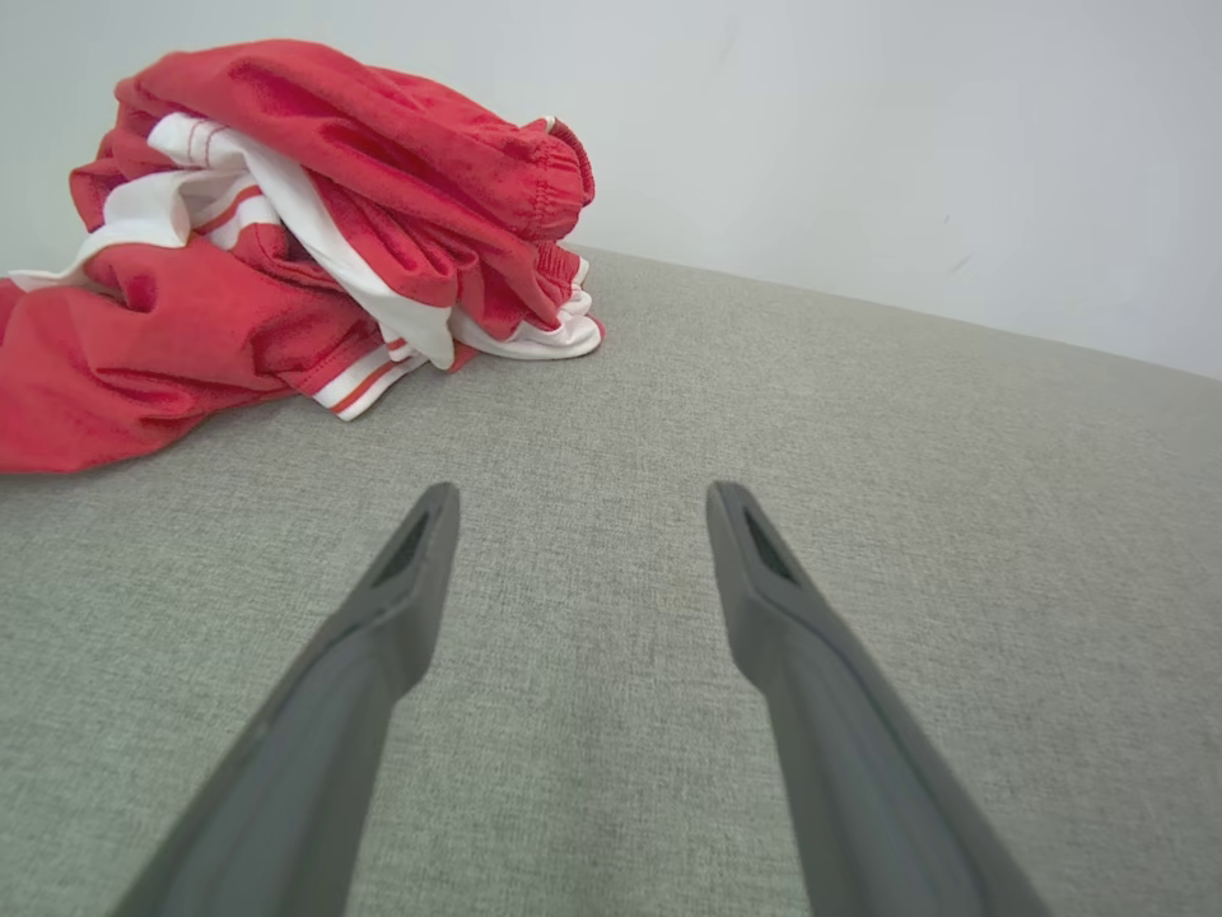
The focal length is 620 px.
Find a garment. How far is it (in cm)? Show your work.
Location: (330, 214)
Opposite edges: (140, 74), (203, 416)
Size in pixels = √((203 − 140)² + (416 − 74)²) = 348 px
Real size ≈ 10.4 cm
Distance from the camera = focal length × real size ÷ size in pixels = 620 × 10.4 ÷ 348 = 18.5 cm
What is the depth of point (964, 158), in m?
0.510
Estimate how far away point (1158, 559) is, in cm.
22.0
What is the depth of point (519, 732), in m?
0.154
